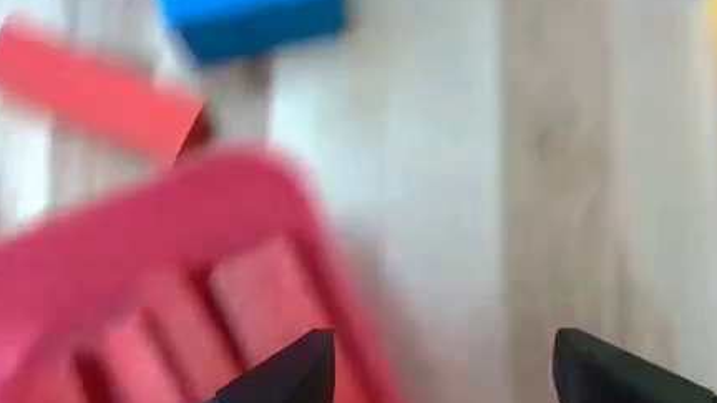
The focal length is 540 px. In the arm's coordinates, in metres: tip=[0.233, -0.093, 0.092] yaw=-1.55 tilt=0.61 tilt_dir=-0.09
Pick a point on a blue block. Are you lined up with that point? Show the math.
Blue block: at (243, 5)
Where the gripper would land if lowered straight down: (404, 380)
Gap right in the picture: about -0.057 m
Gap up in the picture: about 0.118 m
Picture right, in the arm's axes = (cos(yaw), sin(yaw)) = (cos(-1.55), sin(-1.55)) = (0.021, -1.000)
Picture up, in the arm's axes = (-sin(yaw), cos(yaw)) = (1.000, 0.021)
Move = gap right * picture right + gap up * picture up = -0.057 * (0.021, -1.000) + 0.118 * (1.000, 0.021) = (0.117, 0.059) m
Target = tip + move = (0.233, -0.093) + (0.117, 0.059) = (0.350, -0.034) m
Length of the move = sqrt(0.117^2 + 0.059^2) = 0.131 m
Lined up (within 0.02 m)? 0.131 >= 0.02, so no
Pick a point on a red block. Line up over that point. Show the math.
Red block: at (102, 97)
Where the gripper would land if lowered straight down: (404, 380)
Gap right in the picture: about -0.105 m
Gap up in the picture: about 0.093 m
Picture right, in the arm's axes = (cos(yaw), sin(yaw)) = (cos(-1.55), sin(-1.55)) = (0.021, -1.000)
Picture up, in the arm's axes = (-sin(yaw), cos(yaw)) = (1.000, 0.021)
Move = gap right * picture right + gap up * picture up = -0.105 * (0.021, -1.000) + 0.093 * (1.000, 0.021) = (0.091, 0.107) m
Target = tip + move = (0.233, -0.093) + (0.091, 0.107) = (0.324, 0.014) m
Length of the move = sqrt(0.091^2 + 0.107^2) = 0.140 m
Lined up to begin with (within 0.02 m)? 0.140 >= 0.02, so no
